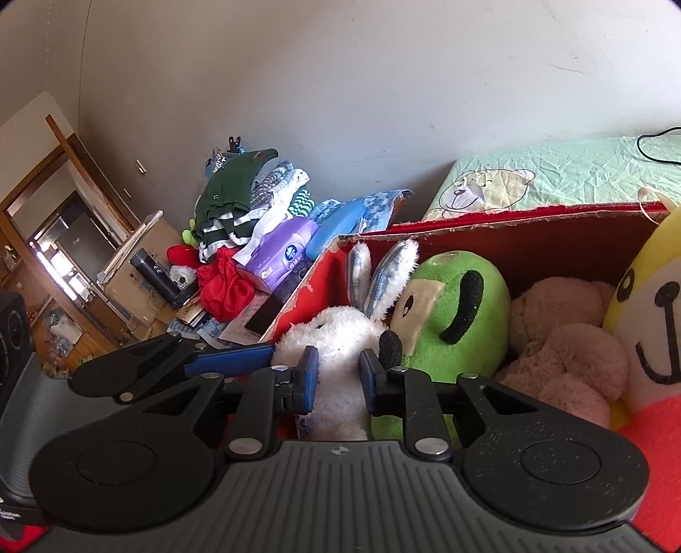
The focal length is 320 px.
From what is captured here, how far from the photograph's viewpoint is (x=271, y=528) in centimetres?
3.6

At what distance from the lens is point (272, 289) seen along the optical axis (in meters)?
0.545

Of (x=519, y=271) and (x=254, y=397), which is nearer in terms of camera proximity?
(x=254, y=397)

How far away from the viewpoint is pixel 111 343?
1852 millimetres

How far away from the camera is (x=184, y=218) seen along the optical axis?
1514 mm

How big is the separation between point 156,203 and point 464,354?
1907mm

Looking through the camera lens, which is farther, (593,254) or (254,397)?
(593,254)

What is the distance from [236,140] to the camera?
33.00 inches

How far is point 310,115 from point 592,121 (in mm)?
595

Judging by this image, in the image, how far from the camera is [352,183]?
0.776 m

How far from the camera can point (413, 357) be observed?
0.154m

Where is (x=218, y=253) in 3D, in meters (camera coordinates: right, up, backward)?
(-0.247, 0.048, -0.608)

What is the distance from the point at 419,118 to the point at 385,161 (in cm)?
14.2

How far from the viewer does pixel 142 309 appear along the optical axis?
0.951m

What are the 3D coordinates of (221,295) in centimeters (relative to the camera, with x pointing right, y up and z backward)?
(-22.8, -3.5, -57.5)

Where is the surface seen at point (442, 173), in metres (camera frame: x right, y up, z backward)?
(0.210, 0.216, -0.618)

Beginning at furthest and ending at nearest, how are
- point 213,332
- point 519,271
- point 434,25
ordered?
point 213,332 → point 434,25 → point 519,271

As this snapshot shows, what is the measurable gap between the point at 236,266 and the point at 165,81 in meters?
0.774

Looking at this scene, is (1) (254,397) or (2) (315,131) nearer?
(1) (254,397)

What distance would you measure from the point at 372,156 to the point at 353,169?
0.235 ft

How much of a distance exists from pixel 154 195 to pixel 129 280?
800 mm

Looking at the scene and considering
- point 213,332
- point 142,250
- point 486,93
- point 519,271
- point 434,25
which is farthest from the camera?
point 142,250

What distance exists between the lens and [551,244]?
15.0cm
